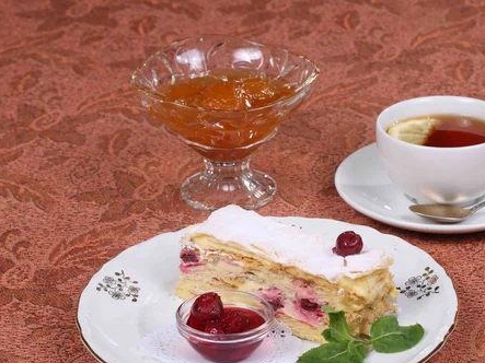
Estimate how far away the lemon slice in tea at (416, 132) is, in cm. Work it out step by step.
Edge pixels: (386, 130), (438, 125)
Actual span ~ 3.6 cm
Span in the image = sqrt((438 - 386)**2 + (130 - 125)**2) = 52 px
Focal length ~ 1960 px
Distance from the camera = focal length * actual span / span in the image = 1960 * 3.6 / 52 = 135.7 cm
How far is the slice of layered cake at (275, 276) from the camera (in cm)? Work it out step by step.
Edge pixels: (180, 249), (395, 304)
Actual span ~ 13.6 cm
Span in the image = sqrt((395 - 180)**2 + (304 - 249)**2) = 222 px
Distance from the camera = focal length * actual span / span in the image = 1960 * 13.6 / 222 = 120.1 cm
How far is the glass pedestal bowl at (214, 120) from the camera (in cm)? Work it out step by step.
Edge pixels: (132, 76), (318, 76)
Actual span ~ 13.0 cm
Span in the image = 318 - 132 = 186 px
Distance from the camera = focal length * actual span / span in the image = 1960 * 13.0 / 186 = 137.0 cm
